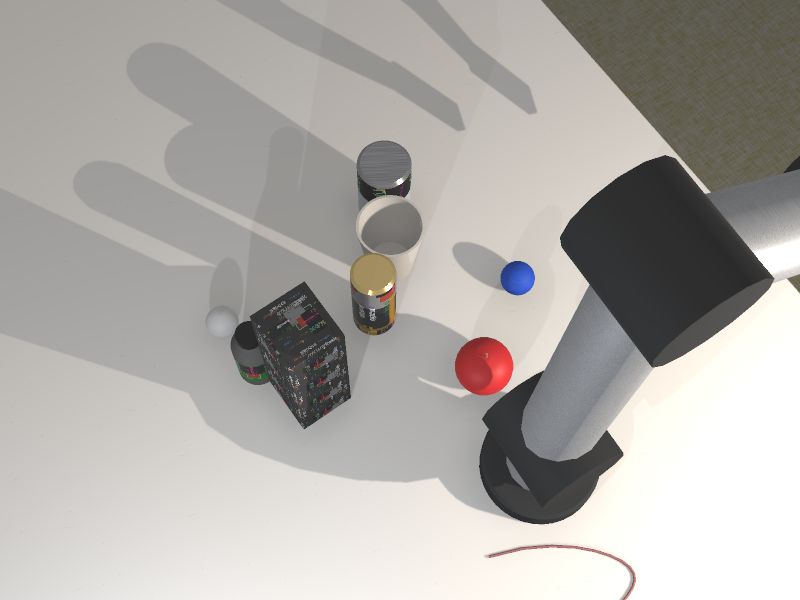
Depth of the box at pixel <303, 354> from the viewer? Use a full sentence.
From the viewpoint of this photo, the box at pixel <303, 354> is 112cm away.
Depth of the cup at pixel <391, 230> from the viewer? Use a full sentence.
From the viewpoint of this photo, the cup at pixel <391, 230> is 138cm away.
Depth of the surface at <368, 230> from the viewer? Use a full sentence.
From the viewpoint of this photo, the surface at <368, 230> is 135cm away.
Depth of the surface at <76, 317> from the viewer? Use a full sentence.
From the viewpoint of this photo, the surface at <76, 317> is 136cm away.
Depth of the ball at pixel <517, 278> from the viewer? Use a full sentence.
From the viewpoint of this photo, the ball at pixel <517, 278> is 135cm away.
Depth of the can at pixel <383, 171> from the viewer? Use a full sentence.
From the viewpoint of this photo, the can at pixel <383, 171> is 131cm away.
The surface at <602, 480> is how far from the camera? Use a full sentence.
The surface at <602, 480> lies at roughly 129cm from the camera.
